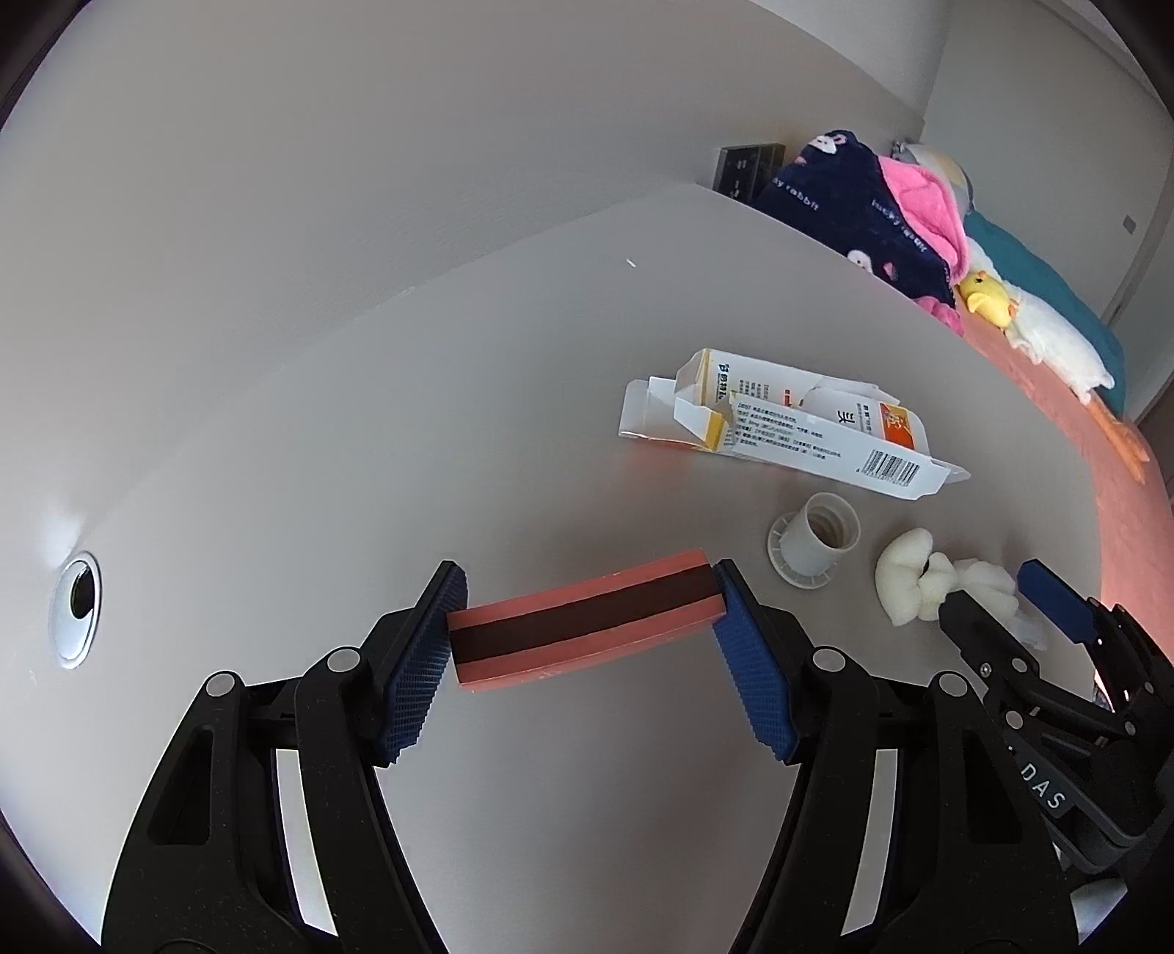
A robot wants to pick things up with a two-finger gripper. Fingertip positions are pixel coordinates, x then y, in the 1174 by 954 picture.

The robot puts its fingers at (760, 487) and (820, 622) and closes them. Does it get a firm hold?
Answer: Yes

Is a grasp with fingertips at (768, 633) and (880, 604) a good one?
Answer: No

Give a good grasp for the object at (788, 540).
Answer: [[767, 506], [840, 594]]

